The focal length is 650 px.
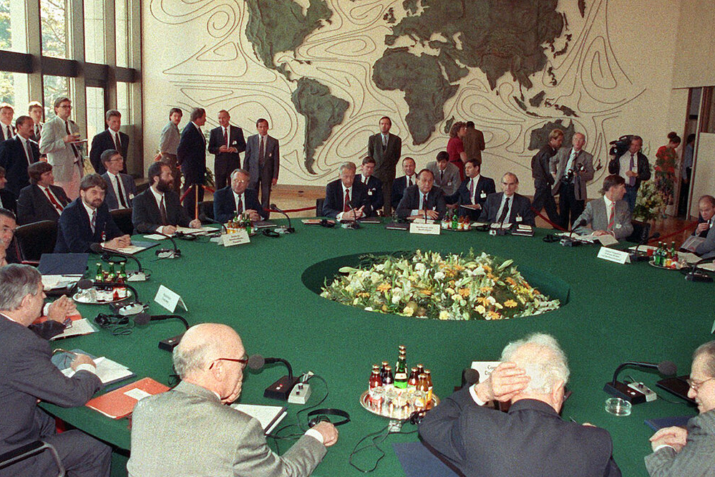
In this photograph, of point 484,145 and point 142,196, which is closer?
point 142,196

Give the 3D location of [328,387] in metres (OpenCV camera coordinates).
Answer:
(-0.13, 0.69, 3.02)

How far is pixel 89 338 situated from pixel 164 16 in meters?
11.3

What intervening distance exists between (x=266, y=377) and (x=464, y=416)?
1.36 metres

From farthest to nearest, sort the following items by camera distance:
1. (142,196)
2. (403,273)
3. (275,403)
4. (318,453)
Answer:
(142,196), (403,273), (275,403), (318,453)

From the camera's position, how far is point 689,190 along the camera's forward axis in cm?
1240

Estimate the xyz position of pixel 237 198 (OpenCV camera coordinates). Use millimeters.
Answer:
(-1312, -445, 7250)

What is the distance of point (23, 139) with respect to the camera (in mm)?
7705

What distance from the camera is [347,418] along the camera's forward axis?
8.83 feet

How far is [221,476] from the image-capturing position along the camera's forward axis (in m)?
1.91

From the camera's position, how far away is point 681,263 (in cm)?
547

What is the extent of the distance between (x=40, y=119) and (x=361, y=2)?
647 cm

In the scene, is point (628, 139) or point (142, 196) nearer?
point (142, 196)

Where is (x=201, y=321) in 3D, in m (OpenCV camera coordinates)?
(-0.94, 0.50, 3.96)

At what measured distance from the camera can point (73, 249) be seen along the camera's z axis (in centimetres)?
551

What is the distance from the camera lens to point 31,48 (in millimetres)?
9862

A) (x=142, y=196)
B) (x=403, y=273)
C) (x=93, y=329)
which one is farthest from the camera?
(x=142, y=196)

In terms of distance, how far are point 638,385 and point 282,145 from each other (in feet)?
36.9

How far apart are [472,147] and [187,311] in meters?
9.19

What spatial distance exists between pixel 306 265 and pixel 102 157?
107 inches

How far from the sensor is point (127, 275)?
4.61m

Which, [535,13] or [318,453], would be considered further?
[535,13]

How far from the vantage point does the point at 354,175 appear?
26.0 feet
